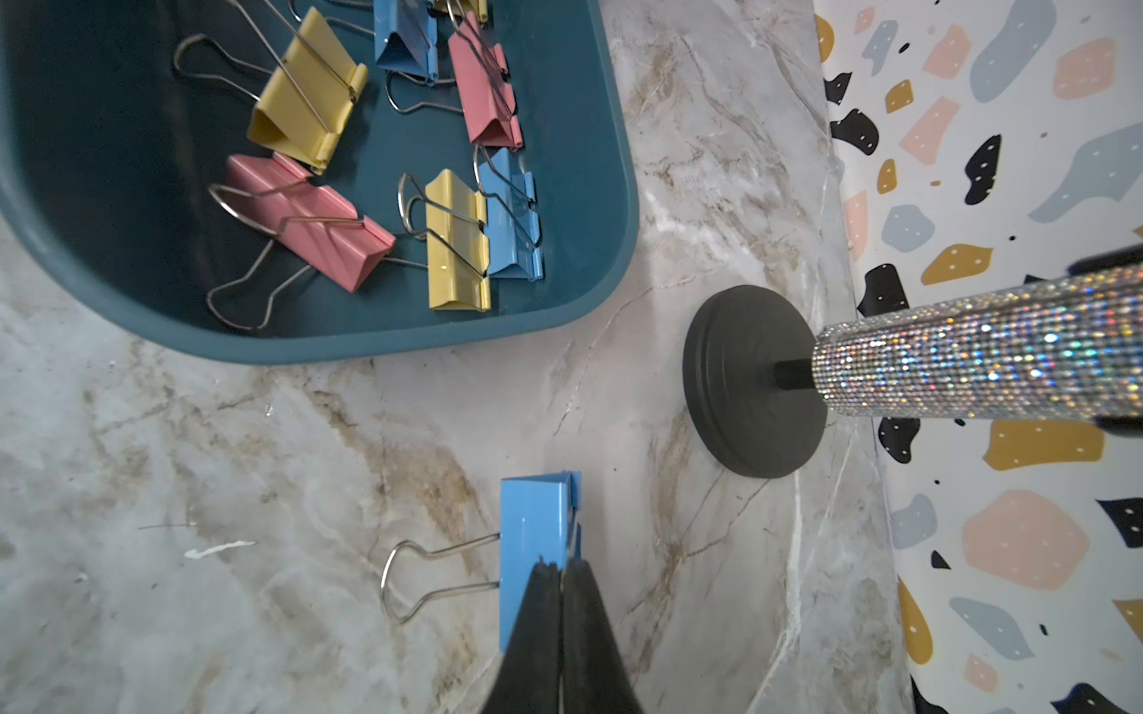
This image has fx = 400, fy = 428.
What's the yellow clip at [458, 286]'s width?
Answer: About 0.027 metres.
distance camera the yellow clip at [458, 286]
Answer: About 0.168 metres.
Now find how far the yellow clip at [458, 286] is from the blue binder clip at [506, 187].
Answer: Somewhere around 0.050 metres.
